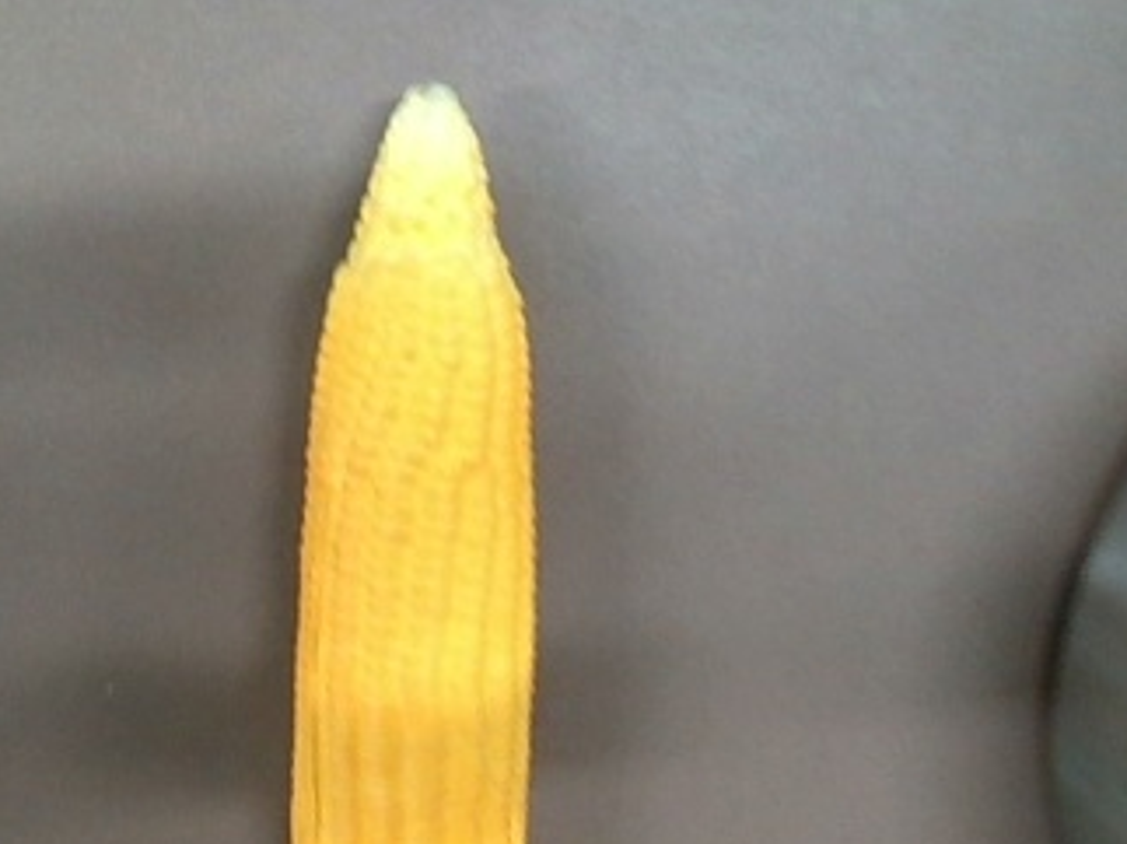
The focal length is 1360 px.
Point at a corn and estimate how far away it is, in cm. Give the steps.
Location: (414, 656)
Opposite edges: (304, 577), (534, 588)
Span in pixels = sqrt((534 - 304)**2 + (588 - 577)**2) = 230 px
True span ~ 4.5 cm
Depth = focal length * true span / span in pixels = 1360 * 4.5 / 230 = 26.6 cm
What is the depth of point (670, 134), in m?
0.27
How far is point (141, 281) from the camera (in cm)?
28.0
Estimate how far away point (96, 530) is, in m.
0.30
